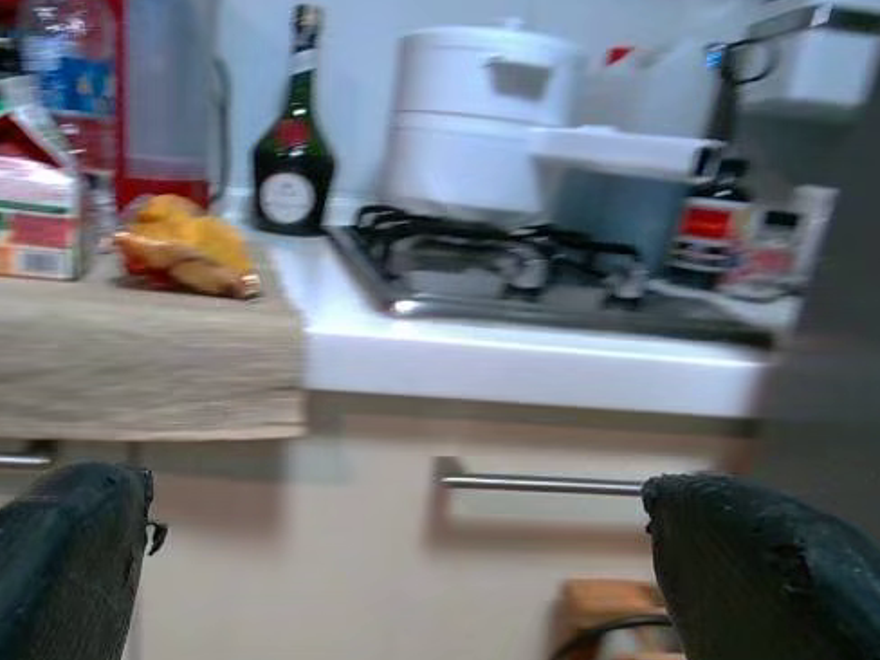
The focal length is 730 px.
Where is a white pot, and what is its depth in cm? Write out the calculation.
Location: (504, 74)
Endpoints: (400, 65), (581, 81)
Size in the image = √((581 - 400)² + (81 - 65)²) = 182 px
True size ≈ 18.4 cm
Depth = focal length × true size / size in the image = 730 × 18.4 / 182 = 73.8 cm
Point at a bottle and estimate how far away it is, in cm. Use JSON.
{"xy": [293, 155], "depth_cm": 82.2}
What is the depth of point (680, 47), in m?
0.780
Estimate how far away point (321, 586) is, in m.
0.485
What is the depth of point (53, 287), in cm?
43.3
